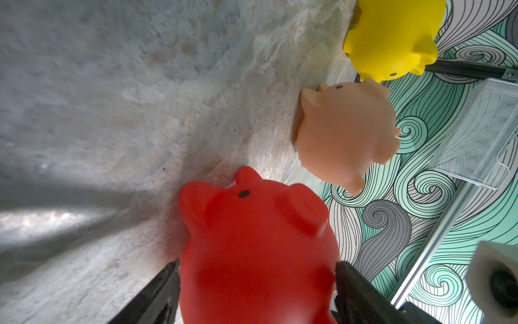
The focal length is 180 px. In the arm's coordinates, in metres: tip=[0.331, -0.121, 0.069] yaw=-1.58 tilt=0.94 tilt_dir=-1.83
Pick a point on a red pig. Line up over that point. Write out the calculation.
Red pig: at (261, 255)
Where the gripper would land: (183, 208)
Error right in the image ≈ 0.002 m
Error up in the image ≈ 0.011 m, ignoring height (the point only appears below the landing spot because of the viewpoint)
Image right, in the arm's axes = (cos(yaw), sin(yaw)) = (cos(-1.58), sin(-1.58)) = (-0.009, -1.000)
Image up, in the arm's axes = (-sin(yaw), cos(yaw)) = (1.000, -0.009)
Move = error right × image right + error up × image up = 0.002 × (-0.009, -1.000) + 0.011 × (1.000, -0.009) = (0.011, -0.002) m
Target = tip + move = (0.331, -0.121) + (0.011, -0.002) = (0.342, -0.123) m
Length of the move = √(0.011² + (-0.002)²) = 0.011 m
Already lined up (within 0.02 m)? 0.011 < 0.02, so yes
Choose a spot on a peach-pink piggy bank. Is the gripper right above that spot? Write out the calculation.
Peach-pink piggy bank: at (348, 131)
Where the gripper would land: (183, 208)
Error right in the image ≈ 0.158 m
Error up in the image ≈ 0.007 m
Image right, in the arm's axes = (cos(yaw), sin(yaw)) = (cos(-1.58), sin(-1.58)) = (-0.009, -1.000)
Image up, in the arm's axes = (-sin(yaw), cos(yaw)) = (1.000, -0.009)
Move = error right × image right + error up × image up = 0.158 × (-0.009, -1.000) + 0.007 × (1.000, -0.009) = (0.006, -0.158) m
Target = tip + move = (0.331, -0.121) + (0.006, -0.158) = (0.337, -0.279) m
Length of the move = √(0.006² + (-0.158)²) = 0.158 m
Lined up (within 0.02 m)? 0.158 ≥ 0.02, so no
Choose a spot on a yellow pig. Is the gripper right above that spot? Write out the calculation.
Yellow pig: at (389, 44)
Where the gripper would land: (183, 208)
Error right in the image ≈ 0.286 m
Error up in the image ≈ 0.068 m
Image right, in the arm's axes = (cos(yaw), sin(yaw)) = (cos(-1.58), sin(-1.58)) = (-0.009, -1.000)
Image up, in the arm's axes = (-sin(yaw), cos(yaw)) = (1.000, -0.009)
Move = error right × image right + error up × image up = 0.286 × (-0.009, -1.000) + 0.068 × (1.000, -0.009) = (0.065, -0.287) m
Target = tip + move = (0.331, -0.121) + (0.065, -0.287) = (0.396, -0.408) m
Length of the move = √(0.065² + (-0.287)²) = 0.294 m
Lined up (within 0.02 m)? 0.294 ≥ 0.02, so no
